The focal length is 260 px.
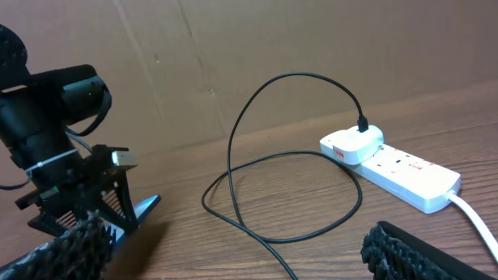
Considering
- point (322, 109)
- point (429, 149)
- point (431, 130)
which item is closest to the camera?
point (429, 149)

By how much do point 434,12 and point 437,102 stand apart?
17.1 cm

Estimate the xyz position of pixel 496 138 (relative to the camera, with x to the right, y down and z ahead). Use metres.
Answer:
(0.352, -0.003, 0.378)

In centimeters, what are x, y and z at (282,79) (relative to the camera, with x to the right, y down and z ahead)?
(7.4, -13.6, 58.6)

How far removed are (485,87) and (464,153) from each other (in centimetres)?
25.1

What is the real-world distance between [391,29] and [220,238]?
504 mm

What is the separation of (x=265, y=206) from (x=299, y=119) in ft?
0.950

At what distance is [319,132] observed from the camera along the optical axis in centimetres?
54.3

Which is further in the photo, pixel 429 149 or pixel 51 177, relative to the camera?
pixel 429 149

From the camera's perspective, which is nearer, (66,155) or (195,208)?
(66,155)

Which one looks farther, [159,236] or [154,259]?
[159,236]

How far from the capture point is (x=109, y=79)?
63.3 centimetres

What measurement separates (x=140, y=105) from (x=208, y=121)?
177 mm

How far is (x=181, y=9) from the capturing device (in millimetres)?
544

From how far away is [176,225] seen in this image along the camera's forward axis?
0.413m

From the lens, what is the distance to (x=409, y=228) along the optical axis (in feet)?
0.959

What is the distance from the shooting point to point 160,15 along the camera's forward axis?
55.3 cm

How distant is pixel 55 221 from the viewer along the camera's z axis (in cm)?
30.9

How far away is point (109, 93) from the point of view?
1.190ft

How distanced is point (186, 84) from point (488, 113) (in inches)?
22.76

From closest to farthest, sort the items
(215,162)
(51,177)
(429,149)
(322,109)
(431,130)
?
1. (51,177)
2. (429,149)
3. (431,130)
4. (215,162)
5. (322,109)

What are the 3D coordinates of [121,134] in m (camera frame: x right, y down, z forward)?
(-0.345, -0.016, 0.699)

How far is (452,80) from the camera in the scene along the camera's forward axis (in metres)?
0.546
